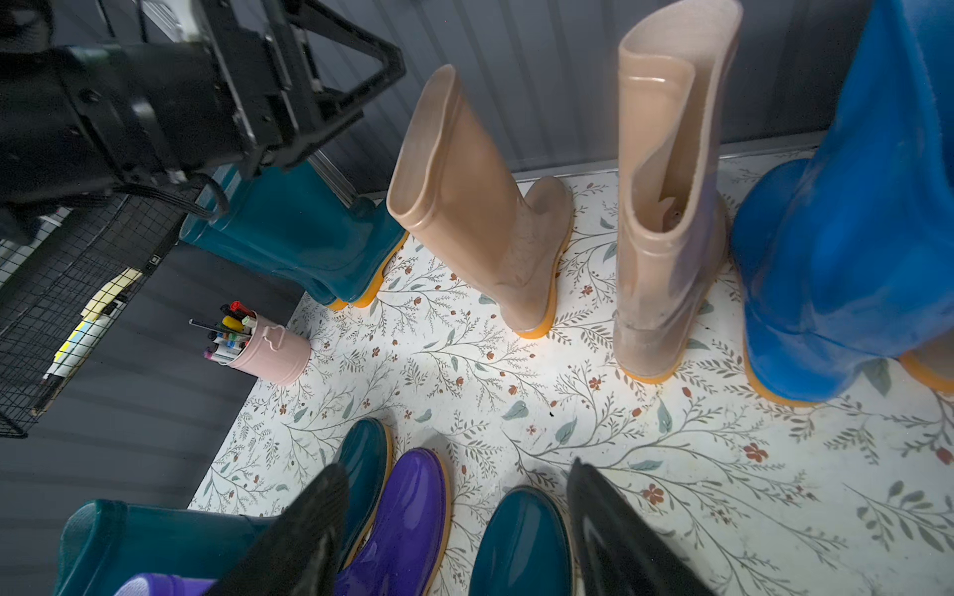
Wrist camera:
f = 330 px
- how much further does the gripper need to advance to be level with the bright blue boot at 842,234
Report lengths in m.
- 0.089 m ahead.
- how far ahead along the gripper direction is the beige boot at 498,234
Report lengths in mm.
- Still 244 mm.
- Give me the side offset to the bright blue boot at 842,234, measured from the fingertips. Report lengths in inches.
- For the bright blue boot at 842,234: 6.9 in to the right.
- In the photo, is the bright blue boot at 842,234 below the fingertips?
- No.
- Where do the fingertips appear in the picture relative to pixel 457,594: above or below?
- In the picture, the fingertips are above pixel 457,594.
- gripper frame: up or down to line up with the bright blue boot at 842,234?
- For pointing at the bright blue boot at 842,234, the required vertical shift in gripper coordinates is up.
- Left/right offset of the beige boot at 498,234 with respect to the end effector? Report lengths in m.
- Around 0.032 m to the right.
